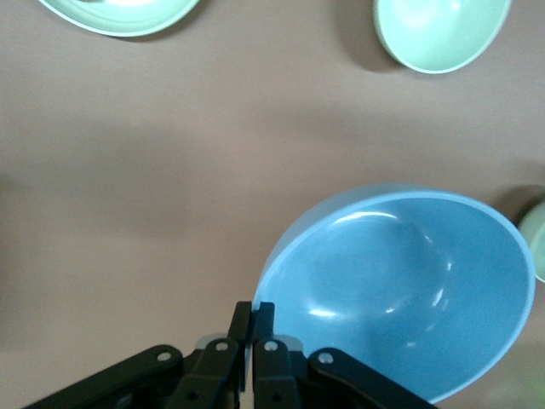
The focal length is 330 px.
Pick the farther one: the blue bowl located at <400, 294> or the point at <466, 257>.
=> the blue bowl located at <400, 294>
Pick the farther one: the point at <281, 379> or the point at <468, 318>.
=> the point at <468, 318>
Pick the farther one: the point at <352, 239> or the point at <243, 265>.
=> the point at <243, 265>
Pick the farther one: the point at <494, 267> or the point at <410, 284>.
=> the point at <410, 284>
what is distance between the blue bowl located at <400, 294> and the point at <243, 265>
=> 28.1 cm
